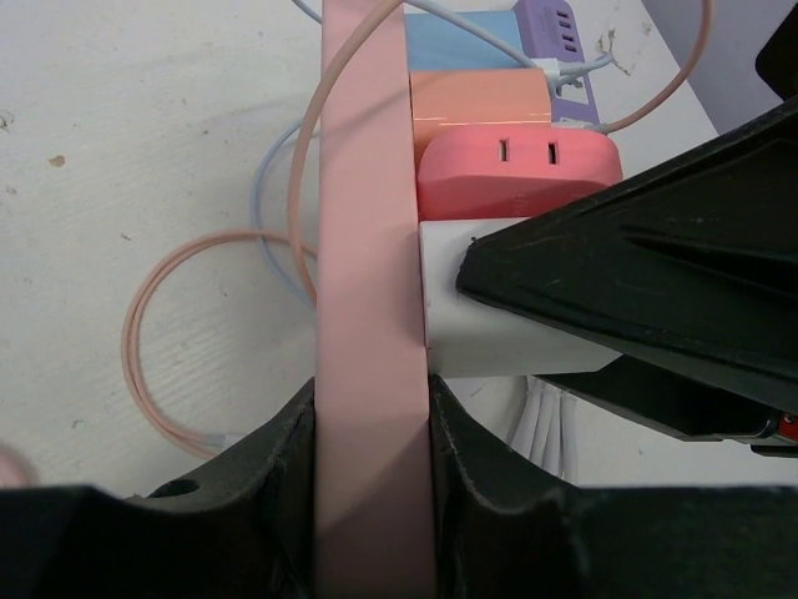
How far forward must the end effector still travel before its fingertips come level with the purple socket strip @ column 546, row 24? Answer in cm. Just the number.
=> 31.7
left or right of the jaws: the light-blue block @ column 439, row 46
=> right
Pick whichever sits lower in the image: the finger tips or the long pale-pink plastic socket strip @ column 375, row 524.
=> the long pale-pink plastic socket strip @ column 375, row 524
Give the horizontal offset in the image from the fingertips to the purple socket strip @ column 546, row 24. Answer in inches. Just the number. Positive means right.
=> +4.6
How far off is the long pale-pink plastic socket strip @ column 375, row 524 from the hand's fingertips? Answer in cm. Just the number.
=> 5.0
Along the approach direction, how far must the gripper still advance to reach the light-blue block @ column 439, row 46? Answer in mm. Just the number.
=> 95
